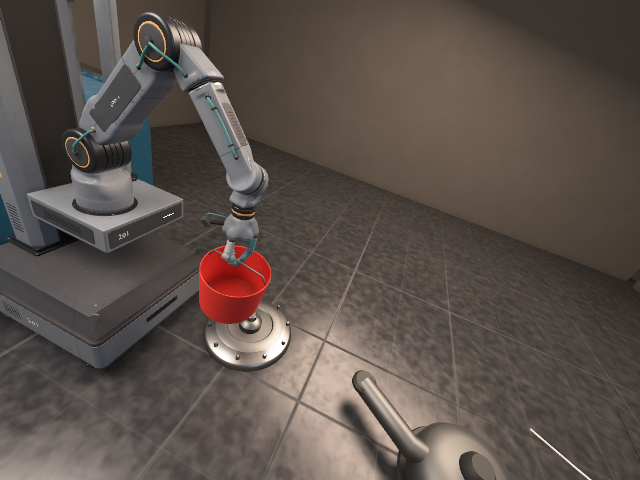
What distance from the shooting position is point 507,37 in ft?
7.827

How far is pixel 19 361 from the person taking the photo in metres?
0.874

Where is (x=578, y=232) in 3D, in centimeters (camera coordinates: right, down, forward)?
(260.4, -7.6, 282.0)

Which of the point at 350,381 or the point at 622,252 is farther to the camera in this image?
the point at 622,252

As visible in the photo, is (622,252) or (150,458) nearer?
(150,458)

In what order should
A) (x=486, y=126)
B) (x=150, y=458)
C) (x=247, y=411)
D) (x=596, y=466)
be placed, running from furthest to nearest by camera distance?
(x=486, y=126) > (x=596, y=466) > (x=247, y=411) > (x=150, y=458)

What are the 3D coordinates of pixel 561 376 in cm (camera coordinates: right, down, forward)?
(125.3, 70.8, 145.3)

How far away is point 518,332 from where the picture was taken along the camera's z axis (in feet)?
5.473

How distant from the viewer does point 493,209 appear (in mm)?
2989

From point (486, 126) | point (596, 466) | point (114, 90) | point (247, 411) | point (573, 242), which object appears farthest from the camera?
point (573, 242)

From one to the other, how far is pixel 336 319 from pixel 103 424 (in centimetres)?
91.4

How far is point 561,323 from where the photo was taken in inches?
73.80

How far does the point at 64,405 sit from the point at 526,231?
368.9 centimetres

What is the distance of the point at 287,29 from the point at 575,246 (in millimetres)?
3727

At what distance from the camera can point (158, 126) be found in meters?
3.038

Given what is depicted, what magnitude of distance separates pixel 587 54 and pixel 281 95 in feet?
9.130

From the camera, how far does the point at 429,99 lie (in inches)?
108.64

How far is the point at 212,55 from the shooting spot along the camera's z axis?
328.4 centimetres

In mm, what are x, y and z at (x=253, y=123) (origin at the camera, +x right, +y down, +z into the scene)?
(-825, -1446, 3474)

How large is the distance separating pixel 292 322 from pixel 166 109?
295.3 cm

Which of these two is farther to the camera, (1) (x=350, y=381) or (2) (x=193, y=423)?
(1) (x=350, y=381)

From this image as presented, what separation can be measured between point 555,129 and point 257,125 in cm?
308.3

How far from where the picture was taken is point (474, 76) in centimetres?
256.9
